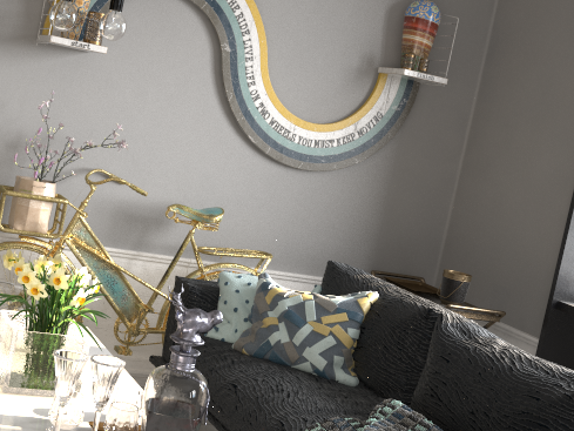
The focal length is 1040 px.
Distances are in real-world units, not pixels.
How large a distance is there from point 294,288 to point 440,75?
4.46 feet

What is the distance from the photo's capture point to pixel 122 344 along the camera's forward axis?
5031mm

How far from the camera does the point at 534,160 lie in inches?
201

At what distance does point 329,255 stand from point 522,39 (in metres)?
1.47

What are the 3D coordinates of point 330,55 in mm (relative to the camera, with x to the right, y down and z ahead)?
(216, -802, 5236)

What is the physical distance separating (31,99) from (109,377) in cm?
259

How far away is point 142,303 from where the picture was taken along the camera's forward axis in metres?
4.78

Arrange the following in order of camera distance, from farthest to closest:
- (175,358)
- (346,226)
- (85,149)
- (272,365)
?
(346,226), (85,149), (272,365), (175,358)

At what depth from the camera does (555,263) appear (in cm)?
488

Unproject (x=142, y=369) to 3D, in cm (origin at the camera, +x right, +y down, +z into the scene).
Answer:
(-71, 76, 508)

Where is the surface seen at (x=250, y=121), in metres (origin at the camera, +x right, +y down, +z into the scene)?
(-0.18, -0.46, 5.07)

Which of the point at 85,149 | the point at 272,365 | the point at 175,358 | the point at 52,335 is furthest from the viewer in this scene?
the point at 85,149

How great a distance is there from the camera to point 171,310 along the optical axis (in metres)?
4.54

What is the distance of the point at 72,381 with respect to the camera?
233cm

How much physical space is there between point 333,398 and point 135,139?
1.77 meters

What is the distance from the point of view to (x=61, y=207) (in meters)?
4.79

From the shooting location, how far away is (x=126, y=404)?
8.38 ft

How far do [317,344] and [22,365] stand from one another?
5.14 feet

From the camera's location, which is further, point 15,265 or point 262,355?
point 262,355

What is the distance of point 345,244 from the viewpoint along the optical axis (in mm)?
5450

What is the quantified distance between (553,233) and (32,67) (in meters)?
2.52

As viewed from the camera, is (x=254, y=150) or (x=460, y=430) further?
(x=254, y=150)

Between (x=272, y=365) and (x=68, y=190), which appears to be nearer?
(x=272, y=365)
